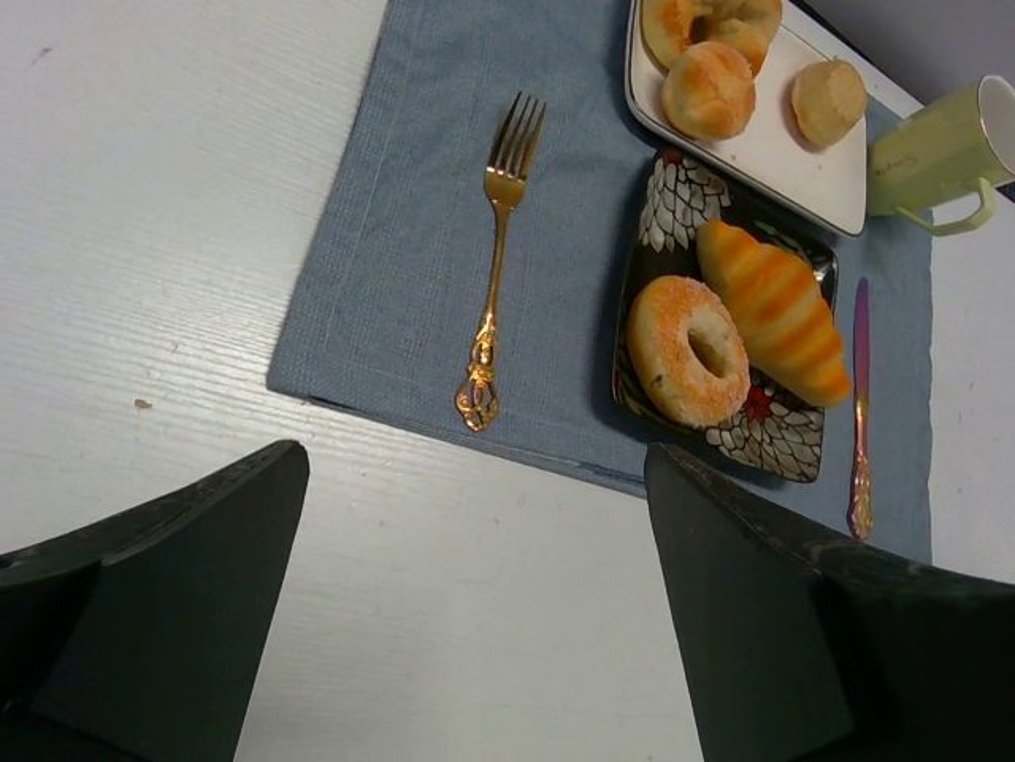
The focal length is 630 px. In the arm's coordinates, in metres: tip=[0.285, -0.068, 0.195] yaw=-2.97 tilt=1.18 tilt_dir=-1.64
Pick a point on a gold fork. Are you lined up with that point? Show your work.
Gold fork: at (513, 151)
Spot straight below the gripper: (305, 495)
Gap right in the picture: about 0.104 m
Gap up in the picture: about 0.209 m
Picture right, in the arm's axes = (cos(yaw), sin(yaw)) = (cos(-2.97), sin(-2.97)) = (-0.985, -0.171)
Picture up, in the arm's axes = (-sin(yaw), cos(yaw)) = (0.171, -0.985)
Move = gap right * picture right + gap up * picture up = 0.104 * (-0.985, -0.171) + 0.209 * (0.171, -0.985) = (-0.067, -0.224) m
Target = tip + move = (0.285, -0.068) + (-0.067, -0.224) = (0.218, -0.292) m
Length of the move = sqrt((-0.067)^2 + (-0.224)^2) = 0.234 m
Lined up (within 0.02 m)? 0.234 >= 0.02, so no
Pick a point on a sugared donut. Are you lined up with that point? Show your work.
Sugared donut: at (689, 356)
Spot straight below the gripper: (305, 495)
Gap right in the picture: about 0.205 m
Gap up in the picture: about 0.084 m
Picture right, in the arm's axes = (cos(yaw), sin(yaw)) = (cos(-2.97), sin(-2.97)) = (-0.985, -0.171)
Picture up, in the arm's axes = (-sin(yaw), cos(yaw)) = (0.171, -0.985)
Move = gap right * picture right + gap up * picture up = 0.205 * (-0.985, -0.171) + 0.084 * (0.171, -0.985) = (-0.188, -0.118) m
Target = tip + move = (0.285, -0.068) + (-0.188, -0.118) = (0.097, -0.186) m
Length of the move = sqrt((-0.188)^2 + (-0.118)^2) = 0.222 m
Lined up (within 0.02 m)? 0.222 >= 0.02, so no
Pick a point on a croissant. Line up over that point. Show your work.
Croissant: at (766, 286)
Spot straight below the gripper: (305, 495)
Gap right in the picture: about 0.271 m
Gap up in the picture: about 0.139 m
Picture right, in the arm's axes = (cos(yaw), sin(yaw)) = (cos(-2.97), sin(-2.97)) = (-0.985, -0.171)
Picture up, in the arm's axes = (-sin(yaw), cos(yaw)) = (0.171, -0.985)
Move = gap right * picture right + gap up * picture up = 0.271 * (-0.985, -0.171) + 0.139 * (0.171, -0.985) = (-0.243, -0.183) m
Target = tip + move = (0.285, -0.068) + (-0.243, -0.183) = (0.042, -0.251) m
Length of the move = sqrt((-0.243)^2 + (-0.183)^2) = 0.304 m
Already lined up (within 0.02 m)? 0.304 >= 0.02, so no
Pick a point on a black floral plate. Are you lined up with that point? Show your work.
Black floral plate: at (773, 435)
Spot straight below the gripper: (305, 495)
Gap right in the picture: about 0.318 m
Gap up in the picture: about 0.049 m
Picture right, in the arm's axes = (cos(yaw), sin(yaw)) = (cos(-2.97), sin(-2.97)) = (-0.985, -0.171)
Picture up, in the arm's axes = (-sin(yaw), cos(yaw)) = (0.171, -0.985)
Move = gap right * picture right + gap up * picture up = 0.318 * (-0.985, -0.171) + 0.049 * (0.171, -0.985) = (-0.305, -0.103) m
Target = tip + move = (0.285, -0.068) + (-0.305, -0.103) = (-0.020, -0.171) m
Length of the move = sqrt((-0.305)^2 + (-0.103)^2) = 0.322 m
Lined up (within 0.02 m)? 0.322 >= 0.02, so no
